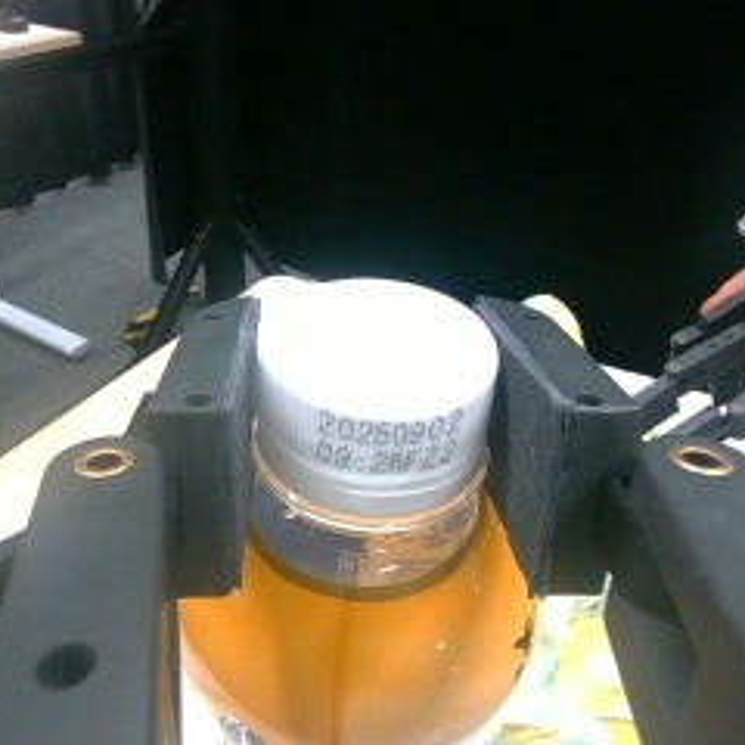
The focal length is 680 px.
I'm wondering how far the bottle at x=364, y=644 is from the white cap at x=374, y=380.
about 3.9cm
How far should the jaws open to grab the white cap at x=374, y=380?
about 3.2cm
